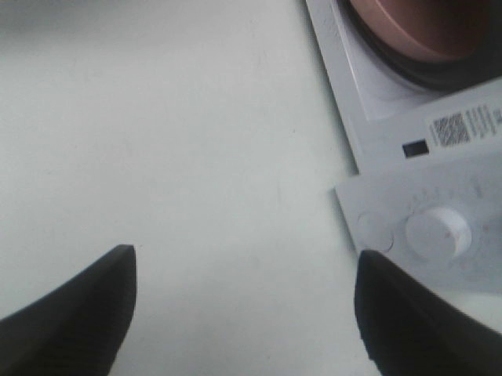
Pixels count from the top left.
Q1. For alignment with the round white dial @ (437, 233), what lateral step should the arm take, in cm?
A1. 12.8 cm right

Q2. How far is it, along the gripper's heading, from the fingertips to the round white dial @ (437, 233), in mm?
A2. about 131 mm

